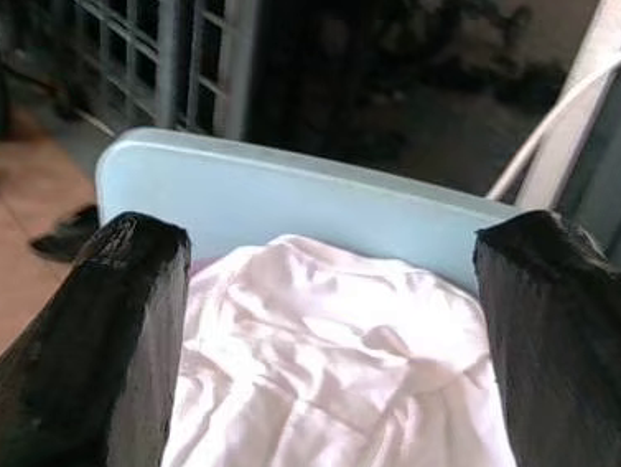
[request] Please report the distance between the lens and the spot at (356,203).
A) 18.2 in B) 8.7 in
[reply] A) 18.2 in
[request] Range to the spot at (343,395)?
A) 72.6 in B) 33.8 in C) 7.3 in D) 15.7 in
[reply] D) 15.7 in
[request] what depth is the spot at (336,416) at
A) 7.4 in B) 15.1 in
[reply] B) 15.1 in
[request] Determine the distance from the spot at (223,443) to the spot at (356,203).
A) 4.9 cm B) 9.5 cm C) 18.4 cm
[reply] C) 18.4 cm
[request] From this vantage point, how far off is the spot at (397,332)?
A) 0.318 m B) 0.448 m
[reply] B) 0.448 m
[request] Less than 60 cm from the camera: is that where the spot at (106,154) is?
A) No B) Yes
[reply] B) Yes
